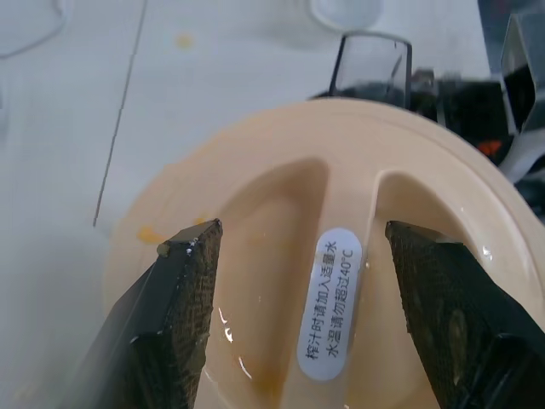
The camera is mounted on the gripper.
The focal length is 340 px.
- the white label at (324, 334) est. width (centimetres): 1.2
